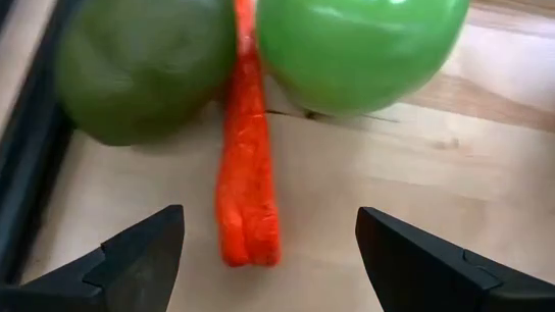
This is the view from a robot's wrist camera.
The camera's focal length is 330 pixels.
Tell me if the fingertips are on the left or right side of the duller green fruit @ <146, 65> as seen in the image. Answer: Right
Is the robot hand farther left than the green apple? True or false? Answer: True
